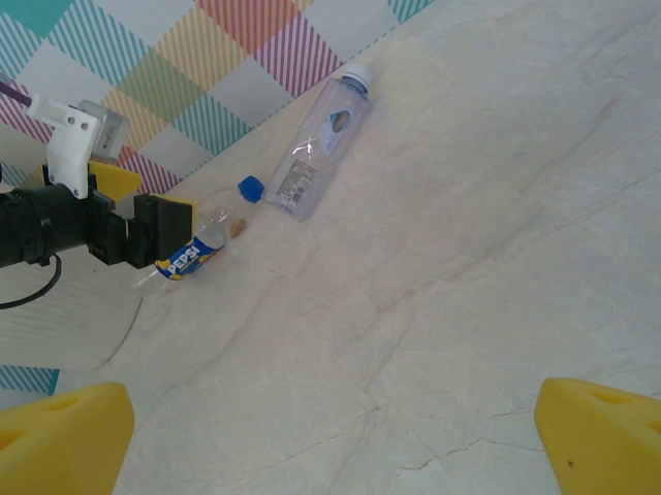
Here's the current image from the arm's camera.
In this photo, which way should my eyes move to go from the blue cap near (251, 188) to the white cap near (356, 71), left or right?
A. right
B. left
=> A
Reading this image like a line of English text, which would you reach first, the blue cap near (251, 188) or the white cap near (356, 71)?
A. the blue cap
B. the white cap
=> A
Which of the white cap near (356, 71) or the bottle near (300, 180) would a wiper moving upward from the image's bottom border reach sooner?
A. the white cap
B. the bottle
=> B
